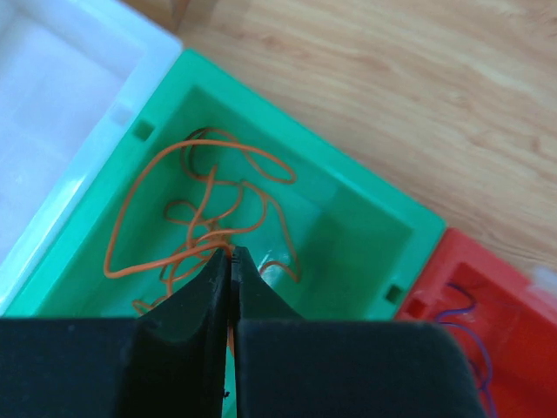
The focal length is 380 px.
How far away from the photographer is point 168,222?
0.668 ft

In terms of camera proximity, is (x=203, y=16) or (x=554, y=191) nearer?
(x=203, y=16)

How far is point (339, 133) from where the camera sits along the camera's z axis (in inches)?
8.84

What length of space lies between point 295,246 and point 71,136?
0.14 meters

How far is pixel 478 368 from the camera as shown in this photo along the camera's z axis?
22.8 cm

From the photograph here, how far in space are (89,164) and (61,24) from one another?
94 millimetres

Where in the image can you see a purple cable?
(459, 312)

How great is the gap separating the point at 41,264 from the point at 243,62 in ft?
0.50

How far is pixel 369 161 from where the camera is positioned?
227mm

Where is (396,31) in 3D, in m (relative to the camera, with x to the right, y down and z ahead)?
(0.071, -0.107, 0.231)

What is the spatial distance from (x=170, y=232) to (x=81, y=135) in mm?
73

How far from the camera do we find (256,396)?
1.16 inches

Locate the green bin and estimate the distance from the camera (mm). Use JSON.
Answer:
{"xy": [371, 209], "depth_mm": 151}

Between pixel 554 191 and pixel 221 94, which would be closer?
pixel 221 94

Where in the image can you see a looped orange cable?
(207, 228)

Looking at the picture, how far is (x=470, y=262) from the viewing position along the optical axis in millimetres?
150

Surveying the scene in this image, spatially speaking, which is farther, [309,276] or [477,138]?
[477,138]

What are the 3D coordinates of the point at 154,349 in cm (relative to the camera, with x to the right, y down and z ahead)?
(-1.3, 1.5, 3.9)

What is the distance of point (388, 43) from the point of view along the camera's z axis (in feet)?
0.76

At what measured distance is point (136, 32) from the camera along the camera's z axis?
13.2 centimetres
